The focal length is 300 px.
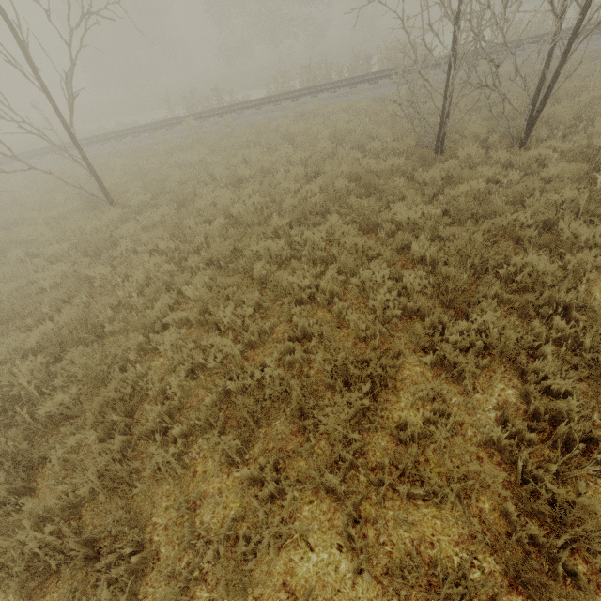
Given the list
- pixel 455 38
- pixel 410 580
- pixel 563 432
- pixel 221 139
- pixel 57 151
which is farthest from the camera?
pixel 57 151

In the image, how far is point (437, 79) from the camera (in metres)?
13.9

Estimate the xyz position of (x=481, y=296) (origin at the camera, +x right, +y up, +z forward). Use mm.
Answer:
(2695, 63, 4480)

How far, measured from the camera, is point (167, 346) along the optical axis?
171 inches

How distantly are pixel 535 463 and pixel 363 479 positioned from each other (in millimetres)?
1695

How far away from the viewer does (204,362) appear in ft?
14.2

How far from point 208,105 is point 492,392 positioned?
73.0ft

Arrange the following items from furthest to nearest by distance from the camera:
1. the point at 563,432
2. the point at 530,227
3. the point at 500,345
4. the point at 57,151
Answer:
the point at 57,151, the point at 530,227, the point at 500,345, the point at 563,432

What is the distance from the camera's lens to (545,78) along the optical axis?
6957mm

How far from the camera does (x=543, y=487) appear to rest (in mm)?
2518

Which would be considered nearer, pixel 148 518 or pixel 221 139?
pixel 148 518

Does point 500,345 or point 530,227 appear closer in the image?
point 500,345

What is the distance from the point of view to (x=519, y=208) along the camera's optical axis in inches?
220

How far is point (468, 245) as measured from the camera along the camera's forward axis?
4.74 meters

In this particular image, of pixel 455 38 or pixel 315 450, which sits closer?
pixel 315 450

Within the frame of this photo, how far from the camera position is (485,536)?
2615 mm

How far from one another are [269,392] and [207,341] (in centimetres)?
167

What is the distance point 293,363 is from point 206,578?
2.41 meters

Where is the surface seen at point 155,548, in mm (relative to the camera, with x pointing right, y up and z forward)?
(-1472, -2520, 3049)

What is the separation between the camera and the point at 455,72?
6492mm

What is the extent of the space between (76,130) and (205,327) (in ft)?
98.1
